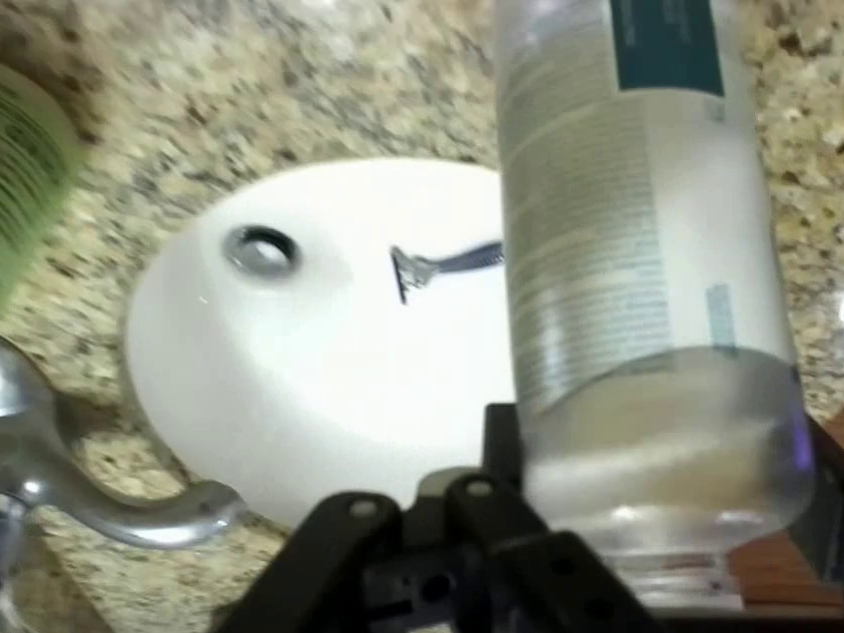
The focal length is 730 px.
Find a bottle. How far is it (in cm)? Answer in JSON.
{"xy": [668, 452], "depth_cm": 12.3}
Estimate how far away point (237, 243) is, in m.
0.348
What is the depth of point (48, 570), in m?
0.605
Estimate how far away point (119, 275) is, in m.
0.348
